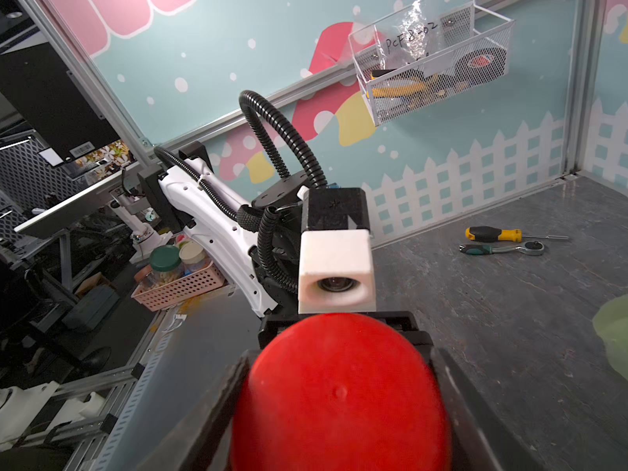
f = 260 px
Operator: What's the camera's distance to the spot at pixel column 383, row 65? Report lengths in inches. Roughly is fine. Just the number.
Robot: 20
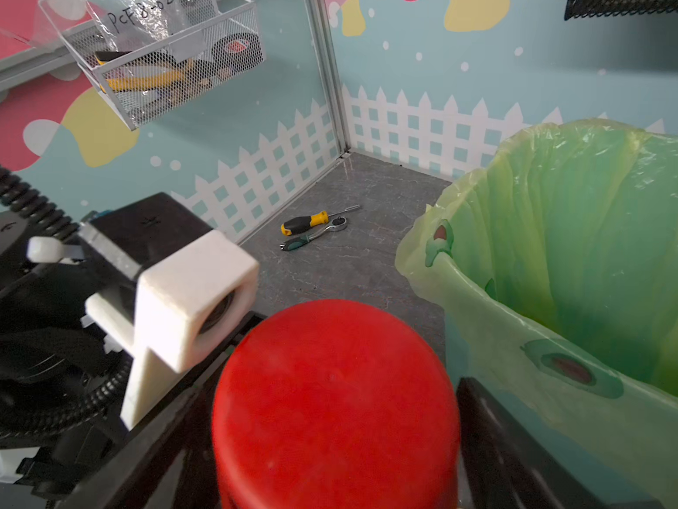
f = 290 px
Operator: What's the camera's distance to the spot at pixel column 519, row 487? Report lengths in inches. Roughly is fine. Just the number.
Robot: 3
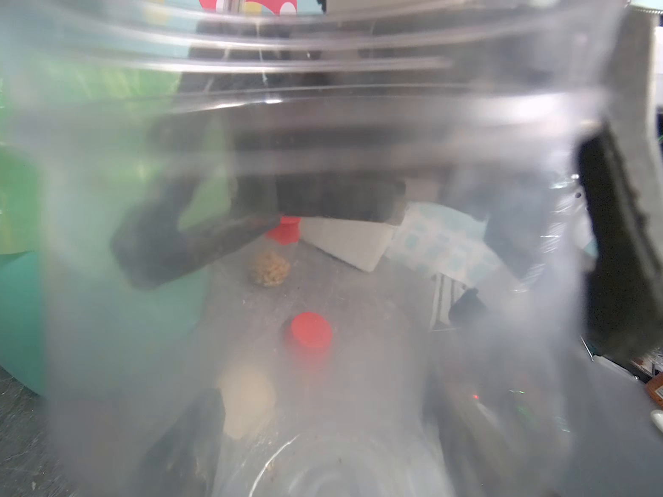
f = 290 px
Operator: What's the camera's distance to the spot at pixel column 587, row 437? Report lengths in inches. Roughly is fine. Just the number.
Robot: 18
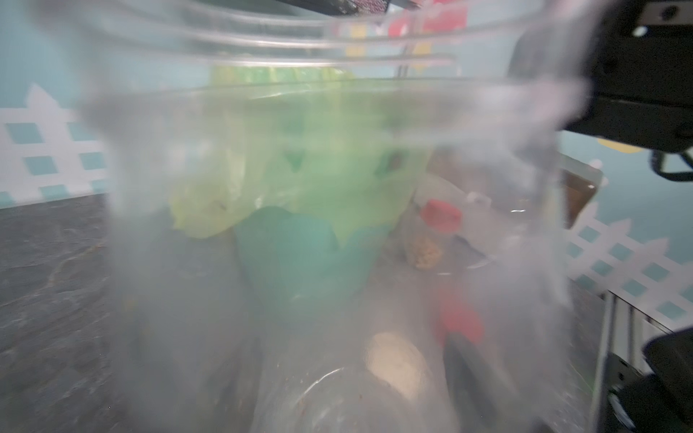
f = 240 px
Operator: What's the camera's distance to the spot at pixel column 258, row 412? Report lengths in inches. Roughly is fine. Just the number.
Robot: 3
